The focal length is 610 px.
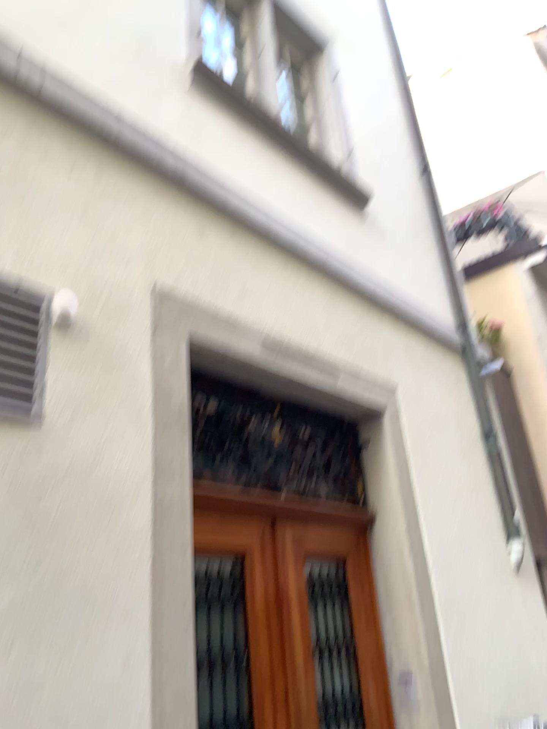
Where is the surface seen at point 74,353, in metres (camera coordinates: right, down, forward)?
(-0.73, -0.03, 2.21)

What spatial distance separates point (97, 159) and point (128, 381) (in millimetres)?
1017

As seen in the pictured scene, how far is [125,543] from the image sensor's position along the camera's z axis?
2107 millimetres

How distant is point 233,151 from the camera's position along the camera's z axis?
3.55 m

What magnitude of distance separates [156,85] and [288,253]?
44.9 inches

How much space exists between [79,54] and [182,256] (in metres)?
1.06

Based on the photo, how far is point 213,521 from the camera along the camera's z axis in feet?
9.25

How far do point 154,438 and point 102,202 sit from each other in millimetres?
1035

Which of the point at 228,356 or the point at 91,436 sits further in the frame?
the point at 228,356

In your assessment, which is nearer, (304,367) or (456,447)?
(304,367)

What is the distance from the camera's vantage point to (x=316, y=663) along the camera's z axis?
3.10m

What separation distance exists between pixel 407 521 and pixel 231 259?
1833mm

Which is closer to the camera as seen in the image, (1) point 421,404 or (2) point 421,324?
(1) point 421,404

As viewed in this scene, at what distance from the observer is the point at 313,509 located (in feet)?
10.8

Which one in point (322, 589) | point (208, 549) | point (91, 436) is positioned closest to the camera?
point (91, 436)

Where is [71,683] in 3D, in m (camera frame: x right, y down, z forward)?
(-0.60, 0.95, 1.80)

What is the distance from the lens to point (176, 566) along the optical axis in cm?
222

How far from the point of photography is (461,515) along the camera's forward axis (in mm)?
4176

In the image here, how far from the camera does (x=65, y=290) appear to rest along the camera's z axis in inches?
89.4

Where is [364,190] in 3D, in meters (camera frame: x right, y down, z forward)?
(0.71, -1.35, 4.79)

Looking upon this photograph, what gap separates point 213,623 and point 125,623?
823 millimetres

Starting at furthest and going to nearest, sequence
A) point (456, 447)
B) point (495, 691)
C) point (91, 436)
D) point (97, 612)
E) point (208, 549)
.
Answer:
1. point (456, 447)
2. point (495, 691)
3. point (208, 549)
4. point (91, 436)
5. point (97, 612)

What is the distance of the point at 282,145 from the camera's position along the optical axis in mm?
4105
